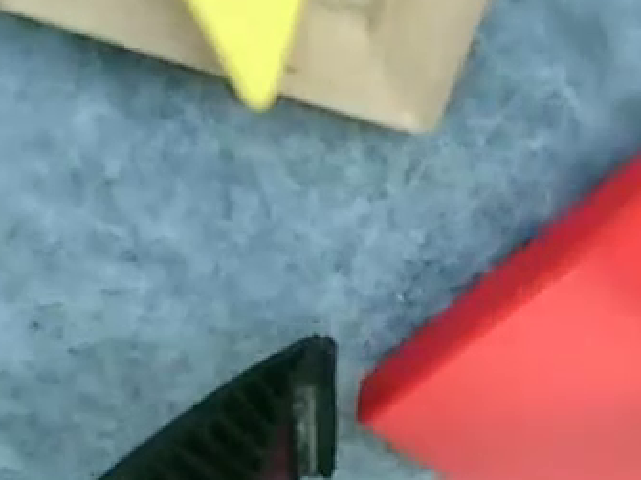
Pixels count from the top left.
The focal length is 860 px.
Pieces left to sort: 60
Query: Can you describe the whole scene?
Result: A close-up view shows a mottled blue-grey surface with a tan object along the top and the pointed tip of a yellow piece over its edge. A large red piece with a corner pointing left fills the lower right, and a black ridged gripper finger reaches in from the bottom.
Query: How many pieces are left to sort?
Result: There are 60 pieces left to sort.
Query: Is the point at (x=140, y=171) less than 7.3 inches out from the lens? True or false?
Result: true
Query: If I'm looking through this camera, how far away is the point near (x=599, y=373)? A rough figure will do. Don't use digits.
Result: four inches
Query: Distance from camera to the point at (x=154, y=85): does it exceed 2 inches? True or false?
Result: true
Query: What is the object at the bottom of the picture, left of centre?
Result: It is a black, ridged gripper finger.
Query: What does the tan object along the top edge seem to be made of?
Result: Probably wood
